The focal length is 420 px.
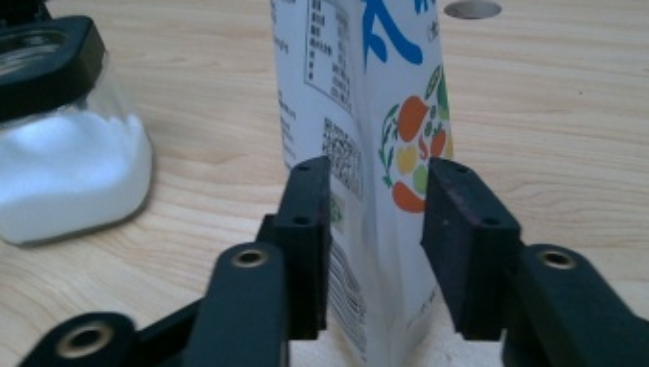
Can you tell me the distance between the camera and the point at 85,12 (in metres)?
0.510

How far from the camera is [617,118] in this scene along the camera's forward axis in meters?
0.221

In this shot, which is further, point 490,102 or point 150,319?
point 490,102

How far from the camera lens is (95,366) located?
0.173ft

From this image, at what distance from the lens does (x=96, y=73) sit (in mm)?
186

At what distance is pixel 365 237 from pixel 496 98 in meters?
0.192

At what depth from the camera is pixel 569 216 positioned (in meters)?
0.176

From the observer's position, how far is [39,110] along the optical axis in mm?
166

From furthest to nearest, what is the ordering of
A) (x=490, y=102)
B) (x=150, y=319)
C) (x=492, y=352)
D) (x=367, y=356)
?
1. (x=490, y=102)
2. (x=150, y=319)
3. (x=492, y=352)
4. (x=367, y=356)

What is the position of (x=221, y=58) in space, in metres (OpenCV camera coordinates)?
(-0.086, -0.105, 0.353)

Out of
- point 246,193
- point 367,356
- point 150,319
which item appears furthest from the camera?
point 246,193

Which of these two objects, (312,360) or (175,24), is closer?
(312,360)

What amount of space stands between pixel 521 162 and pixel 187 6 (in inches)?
16.41

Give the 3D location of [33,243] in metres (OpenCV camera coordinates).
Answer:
(-0.143, 0.029, 0.212)

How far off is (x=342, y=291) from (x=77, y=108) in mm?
140

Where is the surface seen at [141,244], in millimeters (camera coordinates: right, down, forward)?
(-86, 29, 200)

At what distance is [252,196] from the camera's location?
0.215m

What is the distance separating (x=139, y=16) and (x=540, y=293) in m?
0.515

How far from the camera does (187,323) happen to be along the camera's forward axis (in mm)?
67

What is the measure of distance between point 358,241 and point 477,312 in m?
0.033

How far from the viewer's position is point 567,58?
276mm

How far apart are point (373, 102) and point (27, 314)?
0.175 metres
